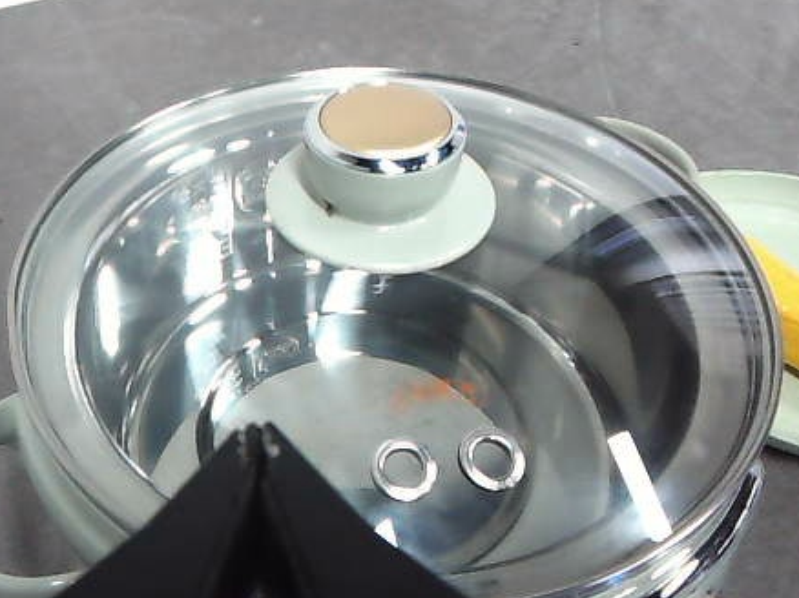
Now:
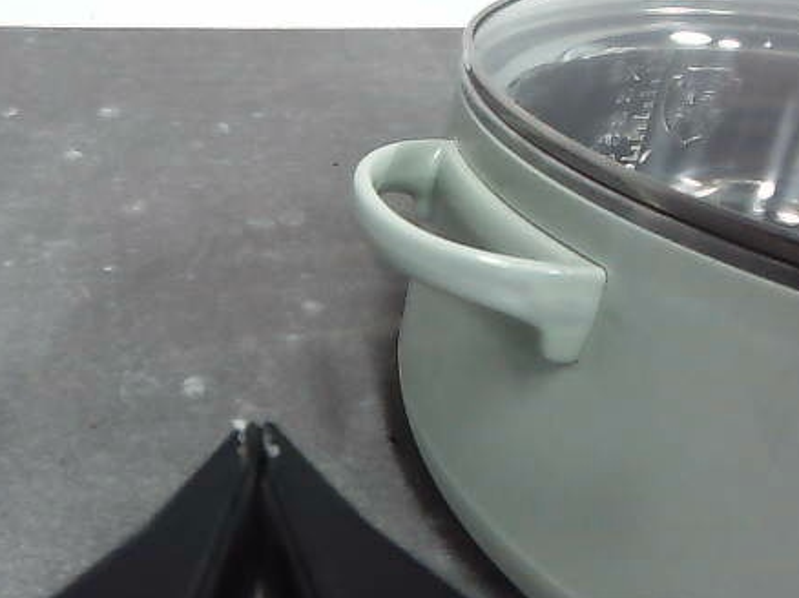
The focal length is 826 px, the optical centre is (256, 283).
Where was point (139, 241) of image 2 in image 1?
out of view
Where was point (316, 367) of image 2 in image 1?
[6, 494]
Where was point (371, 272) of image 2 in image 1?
hidden
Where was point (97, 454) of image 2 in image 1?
out of view
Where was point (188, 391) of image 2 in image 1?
out of view
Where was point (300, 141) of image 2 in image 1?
out of view
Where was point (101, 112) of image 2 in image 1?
out of view
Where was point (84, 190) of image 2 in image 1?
out of view
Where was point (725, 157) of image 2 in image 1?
hidden
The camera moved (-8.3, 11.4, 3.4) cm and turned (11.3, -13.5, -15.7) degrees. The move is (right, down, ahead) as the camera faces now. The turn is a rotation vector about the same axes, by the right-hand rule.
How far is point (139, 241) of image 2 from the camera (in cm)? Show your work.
Match in image 1: out of view, so can't triangulate
Depth by eye ≈ 42.7 cm
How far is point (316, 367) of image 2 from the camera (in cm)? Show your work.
Match in image 1: (6, 494)
Lens distortion: small
With the camera's turn undone = (6, 494) rotated by (-11.3, 13.5, 15.7) degrees = (127, 609)
Disparity in y = 609 − 367 = 242 px
Pixels from centre = 609 − 283 = 326 px
Depth = (focal length × move down − pixels from centre × move ahead) ÷ disparity = (826 × 11.4 − 326 × 3.4) ÷ 242 = (9416.4 − 1108.4) ÷ 242 = 8308 ÷ 242 = 34.3 cm
